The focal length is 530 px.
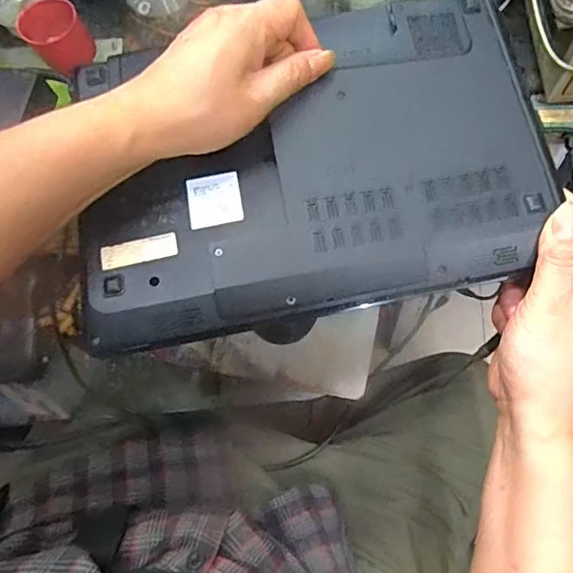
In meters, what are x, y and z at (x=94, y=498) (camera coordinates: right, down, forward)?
(-0.179, 0.200, 0.530)

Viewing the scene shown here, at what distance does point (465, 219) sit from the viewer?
1.110ft

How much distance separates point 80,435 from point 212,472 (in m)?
0.137

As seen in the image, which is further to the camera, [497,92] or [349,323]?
[349,323]

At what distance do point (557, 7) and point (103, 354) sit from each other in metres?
0.491

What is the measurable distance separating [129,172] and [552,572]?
352 millimetres

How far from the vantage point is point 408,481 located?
53.3 centimetres

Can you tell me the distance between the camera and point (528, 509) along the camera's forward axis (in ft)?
1.050

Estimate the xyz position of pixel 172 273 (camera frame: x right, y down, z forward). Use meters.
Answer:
(-0.073, -0.009, 0.358)

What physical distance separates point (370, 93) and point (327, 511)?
15.17 inches

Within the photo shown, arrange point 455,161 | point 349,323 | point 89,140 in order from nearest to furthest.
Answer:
point 89,140 → point 455,161 → point 349,323

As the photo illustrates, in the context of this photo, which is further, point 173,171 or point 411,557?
point 411,557

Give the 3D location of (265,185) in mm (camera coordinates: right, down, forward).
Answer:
(-13, -69, 362)

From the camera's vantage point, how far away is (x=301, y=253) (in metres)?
0.341

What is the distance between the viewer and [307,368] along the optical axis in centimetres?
48.2

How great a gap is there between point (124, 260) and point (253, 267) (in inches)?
3.50

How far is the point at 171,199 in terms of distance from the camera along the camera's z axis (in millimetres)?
372

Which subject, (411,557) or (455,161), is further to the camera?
(411,557)

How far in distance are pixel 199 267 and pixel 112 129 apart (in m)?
0.096

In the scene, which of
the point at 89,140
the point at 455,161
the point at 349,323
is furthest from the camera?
the point at 349,323

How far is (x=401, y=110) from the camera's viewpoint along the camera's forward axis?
0.362m

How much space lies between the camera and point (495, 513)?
0.342 m

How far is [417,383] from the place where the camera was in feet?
1.965
